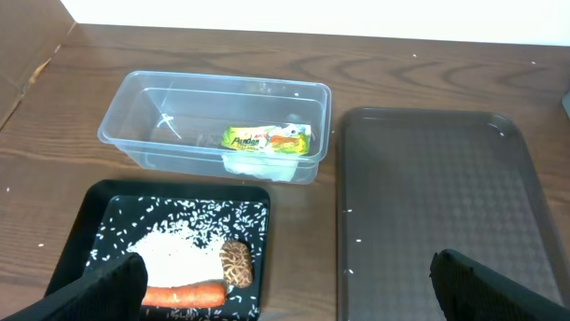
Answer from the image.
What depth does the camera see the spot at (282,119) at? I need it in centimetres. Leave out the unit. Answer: 51.7
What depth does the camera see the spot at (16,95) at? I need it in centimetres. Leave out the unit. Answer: 58.7
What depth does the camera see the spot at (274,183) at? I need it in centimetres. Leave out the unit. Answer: 48.0
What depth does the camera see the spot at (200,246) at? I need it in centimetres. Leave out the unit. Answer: 43.2
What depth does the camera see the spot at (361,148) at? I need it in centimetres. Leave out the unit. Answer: 49.9
